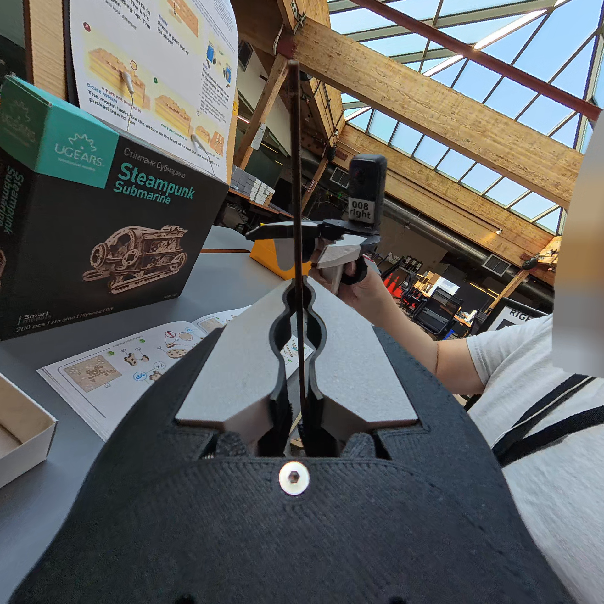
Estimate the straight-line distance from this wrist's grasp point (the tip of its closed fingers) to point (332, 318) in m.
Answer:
0.06

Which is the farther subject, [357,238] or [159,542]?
[357,238]

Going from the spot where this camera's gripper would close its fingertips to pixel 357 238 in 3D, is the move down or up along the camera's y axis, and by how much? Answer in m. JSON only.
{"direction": "up", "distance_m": 0.056}

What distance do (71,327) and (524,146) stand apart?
5.28m

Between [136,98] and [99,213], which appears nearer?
[99,213]

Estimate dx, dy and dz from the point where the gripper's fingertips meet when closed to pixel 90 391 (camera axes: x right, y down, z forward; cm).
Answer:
(-15.7, 8.1, 3.6)

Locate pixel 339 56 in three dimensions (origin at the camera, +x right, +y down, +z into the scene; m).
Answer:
(0.583, -3.774, 3.895)

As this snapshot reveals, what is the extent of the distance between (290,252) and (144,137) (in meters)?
0.26

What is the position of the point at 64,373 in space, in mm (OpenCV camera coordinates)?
(-179, 53, 190)

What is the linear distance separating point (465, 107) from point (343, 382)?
5.17 metres

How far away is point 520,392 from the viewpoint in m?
0.35

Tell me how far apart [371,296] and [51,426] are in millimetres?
363

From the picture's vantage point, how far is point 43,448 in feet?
0.45

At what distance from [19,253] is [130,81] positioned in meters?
0.28

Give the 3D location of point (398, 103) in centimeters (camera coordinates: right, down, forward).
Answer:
(147.4, -302.7, 386.1)

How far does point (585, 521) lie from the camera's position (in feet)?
0.76

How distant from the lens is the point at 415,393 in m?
0.07

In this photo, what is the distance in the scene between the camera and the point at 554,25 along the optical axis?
13.015ft

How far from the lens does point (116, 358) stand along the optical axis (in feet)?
0.72

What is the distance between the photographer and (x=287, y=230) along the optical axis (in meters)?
0.29

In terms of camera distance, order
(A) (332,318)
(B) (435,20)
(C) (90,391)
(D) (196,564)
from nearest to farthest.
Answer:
1. (D) (196,564)
2. (A) (332,318)
3. (C) (90,391)
4. (B) (435,20)

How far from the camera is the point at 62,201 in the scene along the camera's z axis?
0.17 m

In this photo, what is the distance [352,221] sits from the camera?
0.35 meters

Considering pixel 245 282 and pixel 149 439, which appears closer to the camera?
pixel 149 439

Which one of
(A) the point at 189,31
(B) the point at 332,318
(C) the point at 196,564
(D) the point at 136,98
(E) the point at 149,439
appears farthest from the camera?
(A) the point at 189,31

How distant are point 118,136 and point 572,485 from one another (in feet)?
1.65

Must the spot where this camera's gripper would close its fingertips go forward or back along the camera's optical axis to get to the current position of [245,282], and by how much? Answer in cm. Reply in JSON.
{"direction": "forward", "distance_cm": 40.5}
